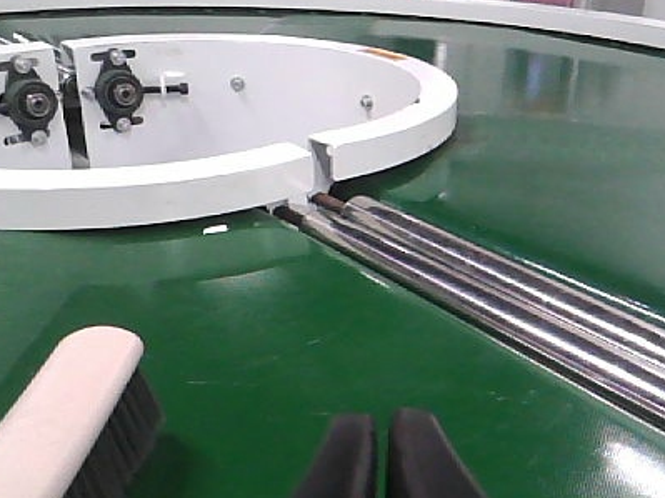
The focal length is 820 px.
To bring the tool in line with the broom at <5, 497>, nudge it left.
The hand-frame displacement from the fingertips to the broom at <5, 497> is 0.118 m to the left, 0.092 m down and 0.120 m forward.
